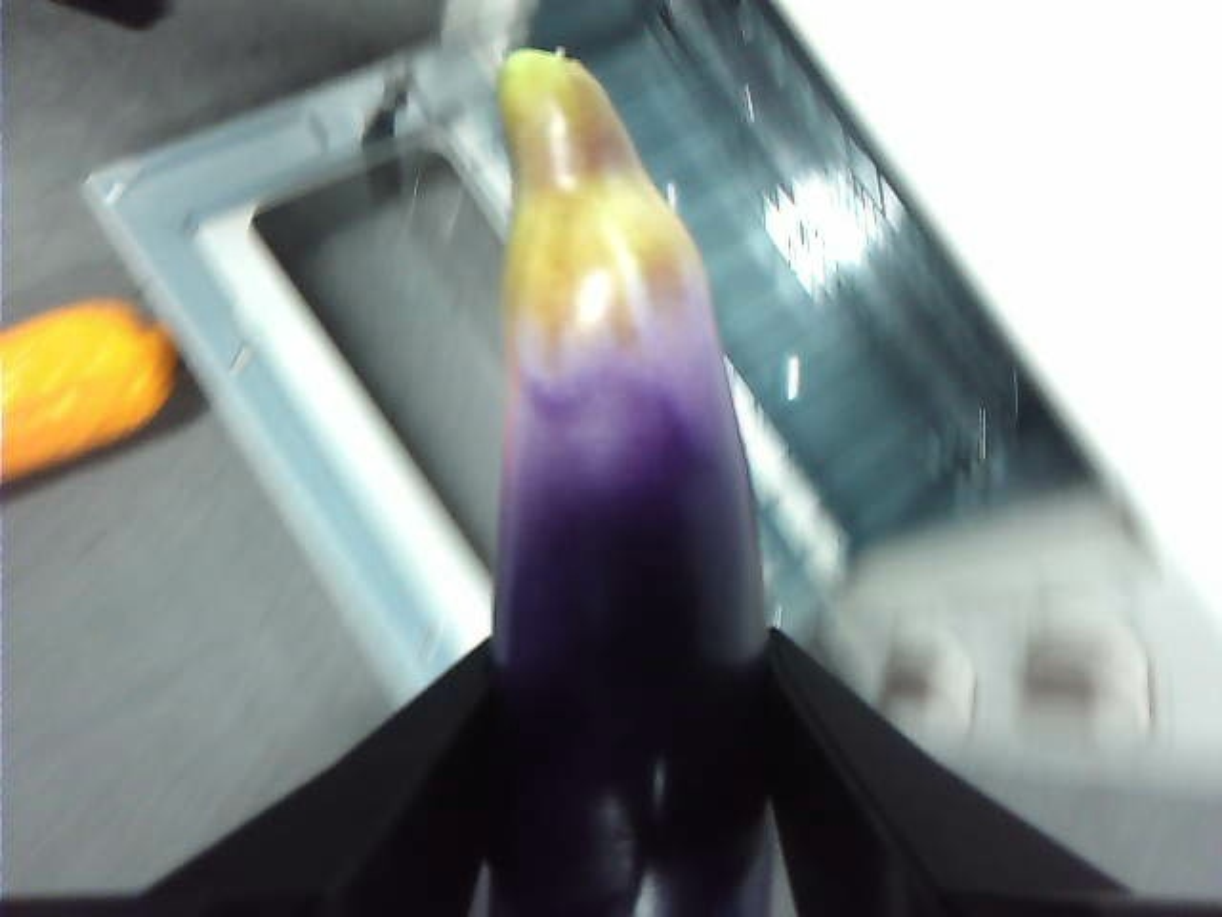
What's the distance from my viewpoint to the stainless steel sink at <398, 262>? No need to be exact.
Estimated at 384 mm.
